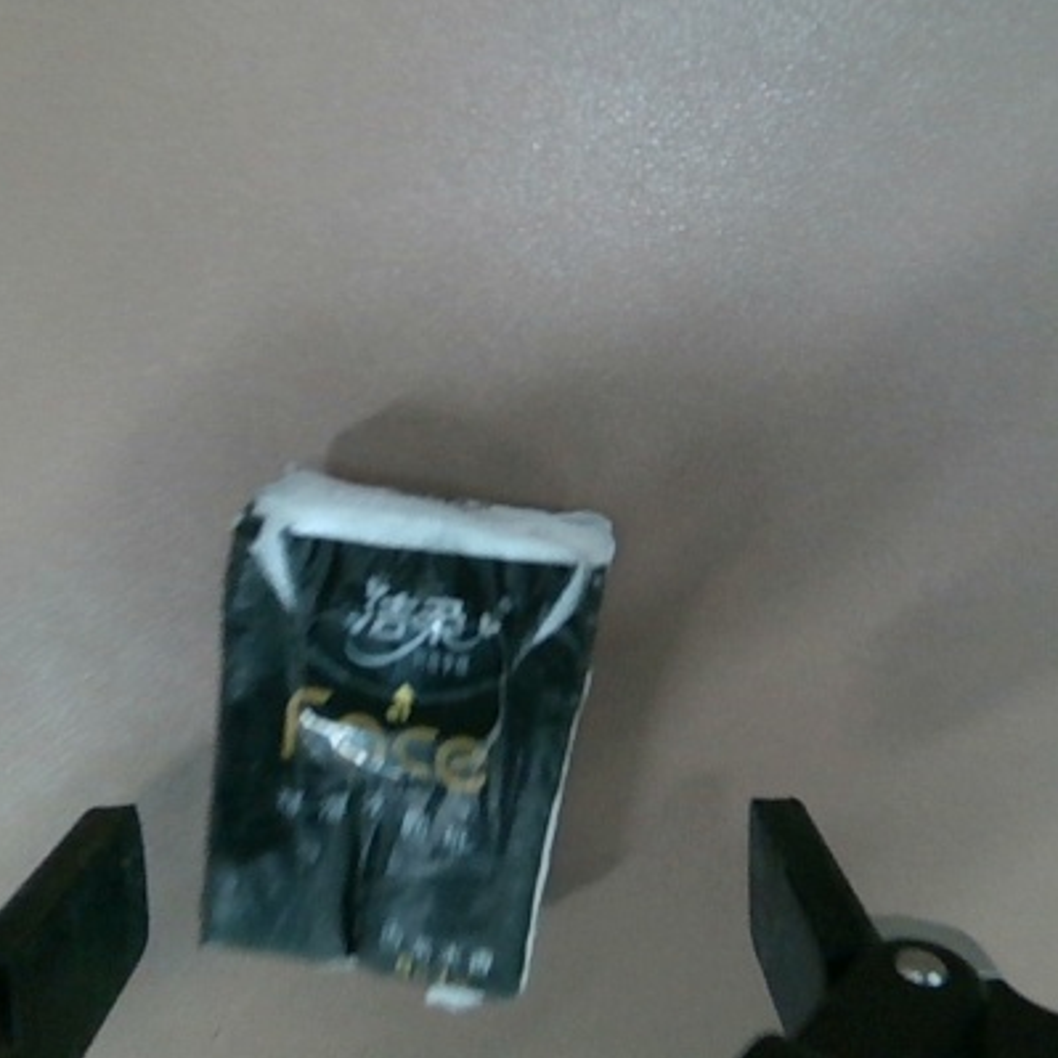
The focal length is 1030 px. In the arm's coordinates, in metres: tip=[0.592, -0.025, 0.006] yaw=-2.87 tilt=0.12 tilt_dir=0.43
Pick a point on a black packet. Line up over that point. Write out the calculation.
Black packet: at (407, 674)
Where the gripper would land: (448, 820)
Offset right in the image ≈ -0.004 m
Offset up in the image ≈ 0.028 m
Image right, in the arm's axes = (cos(yaw), sin(yaw)) = (cos(-2.87), sin(-2.87)) = (-0.963, -0.268)
Image up, in the arm's axes = (-sin(yaw), cos(yaw)) = (0.268, -0.963)
Move = offset right × image right + offset up × image up = -0.004 × (-0.963, -0.268) + 0.028 × (0.268, -0.963) = (0.011, -0.026) m
Target = tip + move = (0.592, -0.025) + (0.011, -0.026) = (0.603, -0.051) m
Distance to move = √(0.011² + (-0.026)²) = 0.028 m
Lined up already (within 0.02 m)? 0.028 ≥ 0.02, so no
